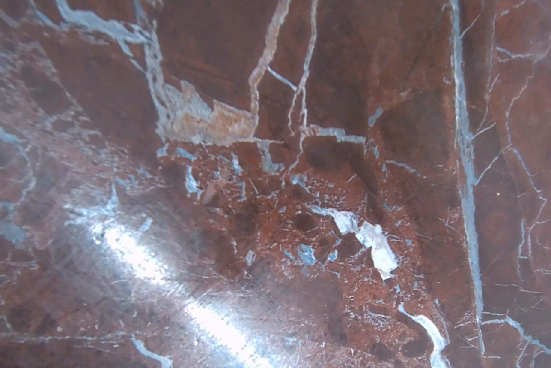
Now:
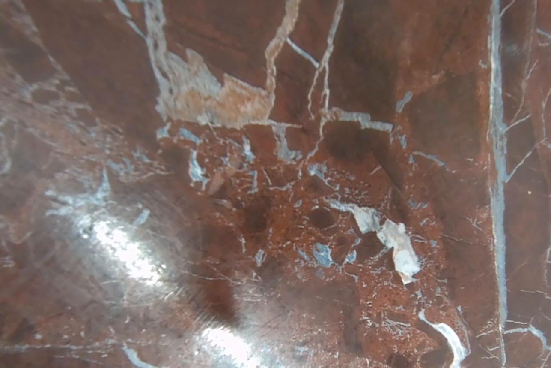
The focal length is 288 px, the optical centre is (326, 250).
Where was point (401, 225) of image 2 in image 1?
[378, 227]
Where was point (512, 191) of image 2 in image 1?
[481, 193]
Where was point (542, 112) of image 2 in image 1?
[506, 120]
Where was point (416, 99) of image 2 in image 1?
[386, 114]
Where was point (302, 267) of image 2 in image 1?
[288, 265]
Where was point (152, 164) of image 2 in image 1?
[153, 179]
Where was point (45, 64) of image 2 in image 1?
[63, 98]
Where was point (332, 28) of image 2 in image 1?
[307, 56]
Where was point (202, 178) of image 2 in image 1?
[197, 189]
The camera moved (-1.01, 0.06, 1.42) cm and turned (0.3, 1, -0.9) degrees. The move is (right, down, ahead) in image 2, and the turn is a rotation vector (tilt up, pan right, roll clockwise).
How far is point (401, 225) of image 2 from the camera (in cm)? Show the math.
Same point in image 1: (378, 227)
Lens distortion: small
Without the rotation = (378, 227) rotated by (-0.3, -1, 0.9) degrees = (373, 229)
Disparity in x = 373 - 401 = -28 px
Pixels from centre = 373 - 326 = 47 px
Depth = (focal length · move right - pixels from centre · move ahead) / disparity = (288 · (-1.01) - 47 · 1.42) / (-28) = (-290.88 - 66.74) / (-28) = -357.62 / (-28) = 12.8 cm
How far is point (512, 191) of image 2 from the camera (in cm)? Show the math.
Same point in image 1: (481, 193)
Lens distortion: small
Without the rotation = (481, 193) rotated by (-0.3, -1, 0.9) degrees = (475, 197)
Disparity in x = 475 - 512 = -37 px
Pixels from centre = 475 - 326 = 149 px
Depth = (focal length · move right - pixels from centre · move ahead) / disparity = (288 · (-1.01) - 149 · 1.42) / (-37) = (-290.88 - 211.58) / (-37) = -502.46 / (-37) = 13.6 cm
